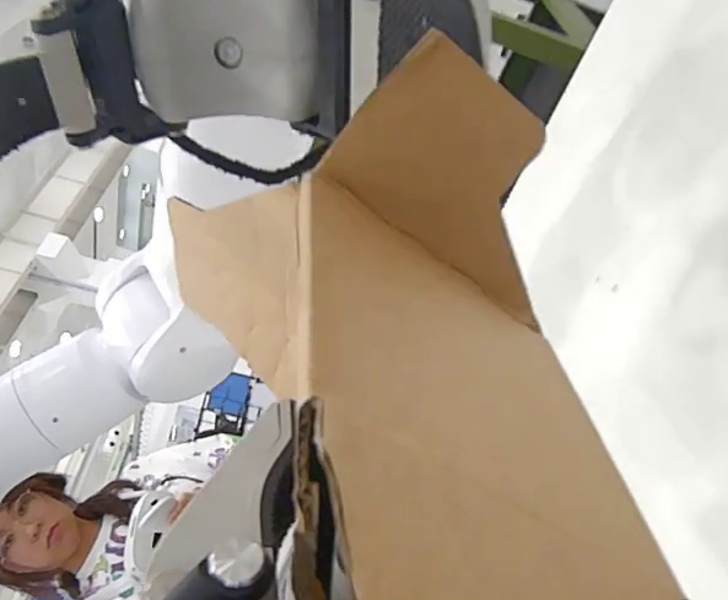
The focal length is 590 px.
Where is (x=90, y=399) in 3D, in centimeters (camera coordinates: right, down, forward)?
(-22.9, 7.9, 47.7)

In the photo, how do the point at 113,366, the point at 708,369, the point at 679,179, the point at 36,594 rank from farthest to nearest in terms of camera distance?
the point at 36,594 → the point at 113,366 → the point at 679,179 → the point at 708,369

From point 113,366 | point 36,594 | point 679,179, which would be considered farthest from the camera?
point 36,594

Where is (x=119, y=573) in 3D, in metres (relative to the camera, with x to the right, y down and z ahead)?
(-0.403, 0.444, 0.897)

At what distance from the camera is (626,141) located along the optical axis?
396 mm

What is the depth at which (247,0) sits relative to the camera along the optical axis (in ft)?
0.56

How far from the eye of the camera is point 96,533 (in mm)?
928

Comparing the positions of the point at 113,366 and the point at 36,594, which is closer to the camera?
the point at 113,366

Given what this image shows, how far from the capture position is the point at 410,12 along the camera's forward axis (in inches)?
5.95

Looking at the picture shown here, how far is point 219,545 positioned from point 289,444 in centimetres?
2.4

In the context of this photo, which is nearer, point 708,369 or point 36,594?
point 708,369

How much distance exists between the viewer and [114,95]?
0.18 metres

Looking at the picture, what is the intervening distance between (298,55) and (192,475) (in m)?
0.94

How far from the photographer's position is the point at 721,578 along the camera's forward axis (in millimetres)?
237

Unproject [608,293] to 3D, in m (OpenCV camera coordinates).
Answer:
(0.154, -0.005, 0.376)

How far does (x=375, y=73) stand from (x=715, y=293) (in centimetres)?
21.6

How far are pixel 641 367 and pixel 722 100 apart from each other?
143 mm

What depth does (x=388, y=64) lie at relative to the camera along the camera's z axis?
160 millimetres

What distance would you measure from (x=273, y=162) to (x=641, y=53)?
0.27 metres

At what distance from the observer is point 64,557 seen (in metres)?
0.88

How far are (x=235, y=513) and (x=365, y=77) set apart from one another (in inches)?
4.84

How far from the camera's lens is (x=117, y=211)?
19.953 feet
